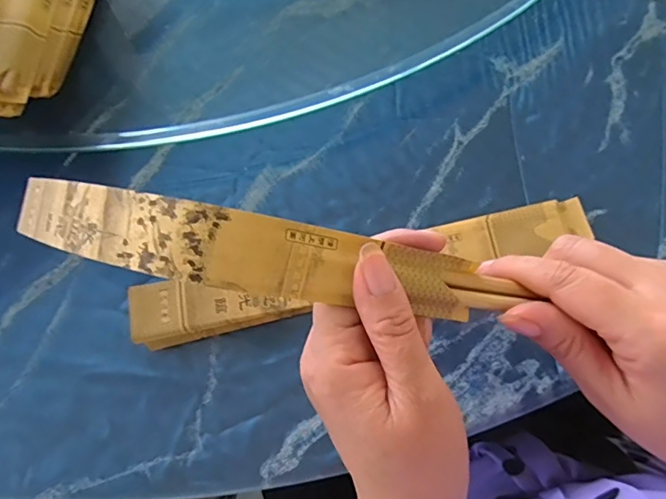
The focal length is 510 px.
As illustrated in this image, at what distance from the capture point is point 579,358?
210 mm

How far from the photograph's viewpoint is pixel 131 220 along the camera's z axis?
0.20 meters

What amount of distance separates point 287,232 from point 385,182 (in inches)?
6.24

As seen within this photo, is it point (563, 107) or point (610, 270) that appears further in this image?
point (563, 107)

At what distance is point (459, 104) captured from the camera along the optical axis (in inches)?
13.94

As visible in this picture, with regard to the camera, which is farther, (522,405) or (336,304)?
(522,405)

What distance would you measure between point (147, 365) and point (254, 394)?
6.6 cm

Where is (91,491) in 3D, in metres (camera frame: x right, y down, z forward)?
(-0.136, 0.136, 0.286)

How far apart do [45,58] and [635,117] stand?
15.08 inches

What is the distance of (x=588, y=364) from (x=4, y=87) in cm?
33.7

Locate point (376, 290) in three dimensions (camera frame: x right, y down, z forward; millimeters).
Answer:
(16, 16, 191)

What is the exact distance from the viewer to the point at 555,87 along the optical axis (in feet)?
1.17

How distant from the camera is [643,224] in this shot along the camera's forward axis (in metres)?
0.32

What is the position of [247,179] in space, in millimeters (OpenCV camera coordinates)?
(-57, -47, 342)

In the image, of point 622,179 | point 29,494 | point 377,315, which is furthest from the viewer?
point 622,179

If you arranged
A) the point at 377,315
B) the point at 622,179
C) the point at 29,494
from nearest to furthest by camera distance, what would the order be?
the point at 377,315
the point at 29,494
the point at 622,179

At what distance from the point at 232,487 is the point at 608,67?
0.37 metres

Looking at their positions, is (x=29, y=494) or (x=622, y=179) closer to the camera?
(x=29, y=494)

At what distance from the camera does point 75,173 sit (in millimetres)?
351

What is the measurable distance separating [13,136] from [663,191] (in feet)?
1.35

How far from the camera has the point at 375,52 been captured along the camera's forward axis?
1.224 feet

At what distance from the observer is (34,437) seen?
0.960 ft

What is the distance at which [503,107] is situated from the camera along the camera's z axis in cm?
35.1
